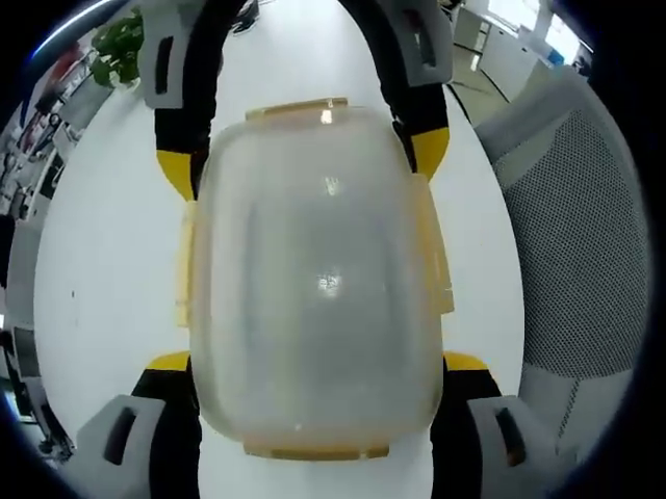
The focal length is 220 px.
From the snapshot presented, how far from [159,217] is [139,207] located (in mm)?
51

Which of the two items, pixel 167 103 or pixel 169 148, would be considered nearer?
pixel 167 103

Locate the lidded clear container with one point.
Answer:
[317, 281]

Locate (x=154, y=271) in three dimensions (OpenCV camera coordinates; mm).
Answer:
(-166, 20, 165)

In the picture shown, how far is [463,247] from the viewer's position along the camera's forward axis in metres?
0.152

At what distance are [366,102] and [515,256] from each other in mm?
218

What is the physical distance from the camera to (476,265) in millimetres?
147

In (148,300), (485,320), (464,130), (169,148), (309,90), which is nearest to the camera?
(169,148)

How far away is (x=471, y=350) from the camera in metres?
0.130

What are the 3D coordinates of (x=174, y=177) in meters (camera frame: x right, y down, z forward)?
(-0.091, -0.045, 0.104)

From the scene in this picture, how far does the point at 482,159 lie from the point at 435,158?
13.0cm

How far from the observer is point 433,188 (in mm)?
167

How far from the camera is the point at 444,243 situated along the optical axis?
15.3 cm

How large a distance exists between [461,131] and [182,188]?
268mm

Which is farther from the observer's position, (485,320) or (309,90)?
(309,90)

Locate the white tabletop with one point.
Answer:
(104, 239)

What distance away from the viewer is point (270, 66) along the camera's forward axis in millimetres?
240

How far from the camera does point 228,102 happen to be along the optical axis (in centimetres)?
22.0

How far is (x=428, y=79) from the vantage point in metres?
0.068
